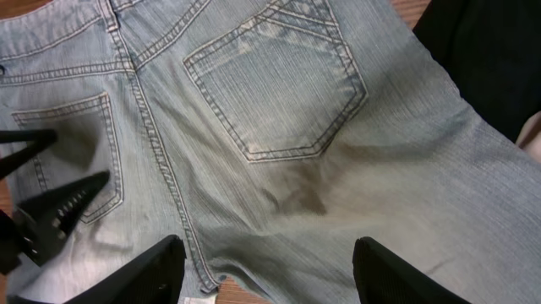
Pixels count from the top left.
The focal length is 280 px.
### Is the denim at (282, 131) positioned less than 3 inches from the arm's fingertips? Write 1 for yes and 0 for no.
0

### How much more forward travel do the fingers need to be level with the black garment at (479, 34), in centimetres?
13.0 centimetres

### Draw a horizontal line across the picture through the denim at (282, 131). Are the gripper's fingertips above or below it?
Below

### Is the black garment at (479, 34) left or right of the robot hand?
Right

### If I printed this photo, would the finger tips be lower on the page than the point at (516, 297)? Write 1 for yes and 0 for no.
0

